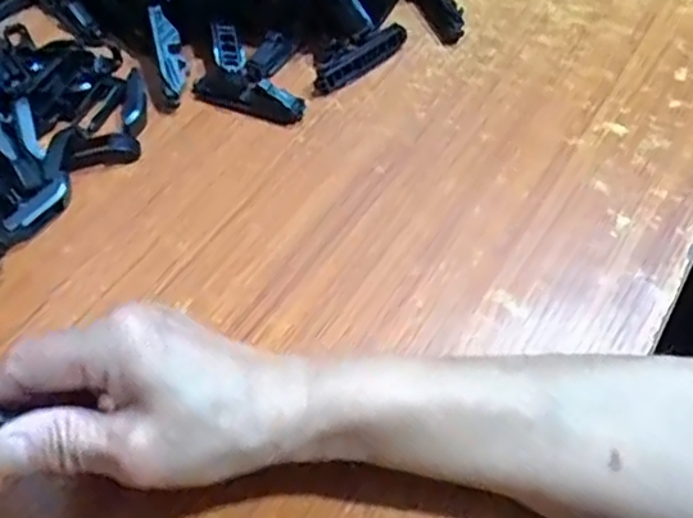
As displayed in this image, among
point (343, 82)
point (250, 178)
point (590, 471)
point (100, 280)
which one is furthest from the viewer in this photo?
point (343, 82)

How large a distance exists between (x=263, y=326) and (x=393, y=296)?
71mm

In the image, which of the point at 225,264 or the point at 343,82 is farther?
the point at 343,82

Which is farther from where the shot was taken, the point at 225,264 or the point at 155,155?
the point at 155,155

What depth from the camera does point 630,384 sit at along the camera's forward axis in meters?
0.31

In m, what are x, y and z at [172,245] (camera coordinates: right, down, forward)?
(-0.100, -0.008, 0.423)

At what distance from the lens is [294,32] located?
1.724ft

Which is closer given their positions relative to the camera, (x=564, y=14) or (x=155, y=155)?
(x=155, y=155)

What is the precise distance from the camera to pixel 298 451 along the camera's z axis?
0.950 feet

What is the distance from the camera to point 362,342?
0.38m

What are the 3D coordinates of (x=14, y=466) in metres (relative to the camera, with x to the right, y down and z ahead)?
(-0.125, 0.078, 0.278)

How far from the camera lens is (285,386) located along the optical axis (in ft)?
0.97

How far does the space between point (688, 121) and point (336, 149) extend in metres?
0.22

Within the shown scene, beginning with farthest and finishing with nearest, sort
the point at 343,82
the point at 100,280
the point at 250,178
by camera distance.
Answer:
the point at 343,82 → the point at 250,178 → the point at 100,280

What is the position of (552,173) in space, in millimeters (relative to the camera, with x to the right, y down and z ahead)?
(125, -52, 450)

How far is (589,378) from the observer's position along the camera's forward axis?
0.31m

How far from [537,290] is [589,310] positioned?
29 millimetres

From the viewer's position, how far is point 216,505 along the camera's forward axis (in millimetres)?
329

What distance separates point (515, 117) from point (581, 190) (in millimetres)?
72

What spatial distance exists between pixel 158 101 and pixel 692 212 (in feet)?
1.12

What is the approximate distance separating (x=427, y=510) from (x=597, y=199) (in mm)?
213

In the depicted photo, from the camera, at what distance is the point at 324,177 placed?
1.485 ft

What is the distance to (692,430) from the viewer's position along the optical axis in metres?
0.29
